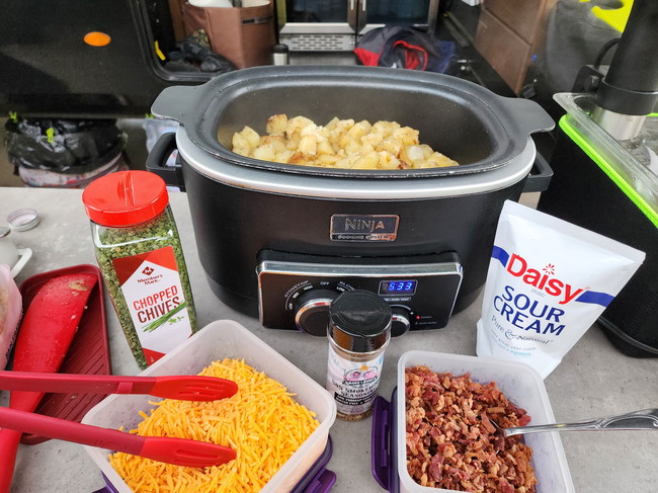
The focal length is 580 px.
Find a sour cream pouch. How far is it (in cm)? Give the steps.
Pixel: (548, 285)
Edges: (493, 356), (588, 231)
Size in pixels = √((588 − 493)² + (356 − 231)²) = 157 px
Real size ≈ 14.9 cm
Depth = focal length × real size / size in pixels = 580 × 14.9 / 157 = 55.0 cm
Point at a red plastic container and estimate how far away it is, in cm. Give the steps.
Pixel: (78, 353)
Edges: (70, 420), (82, 264)
Size in pixels = √((82 − 70)² + (420 − 264)²) = 156 px
Real size ≈ 17.2 cm
Depth = focal length × real size / size in pixels = 580 × 17.2 / 156 = 63.9 cm
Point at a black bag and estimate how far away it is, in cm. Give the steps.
Pixel: (63, 144)
Edges: (5, 143), (125, 144)
Size in pixels = √((125 − 5)² + (144 − 143)²) = 120 px
Real size ≈ 28.5 cm
Depth = focal length × real size / size in pixels = 580 × 28.5 / 120 = 137.8 cm
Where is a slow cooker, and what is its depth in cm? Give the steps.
Pixel: (347, 209)
Edges: (147, 166), (545, 181)
Size in pixels = √((545 − 147)² + (181 − 166)²) = 398 px
Real size ≈ 40.4 cm
Depth = focal length × real size / size in pixels = 580 × 40.4 / 398 = 58.9 cm
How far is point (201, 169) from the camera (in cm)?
55.9
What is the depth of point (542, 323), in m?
0.569
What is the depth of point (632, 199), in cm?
60.2
